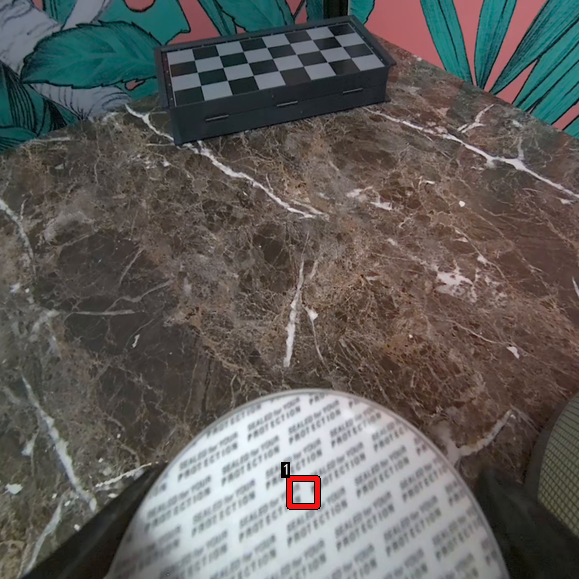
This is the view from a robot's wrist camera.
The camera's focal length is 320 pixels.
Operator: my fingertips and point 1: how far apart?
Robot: 0.022 meters.
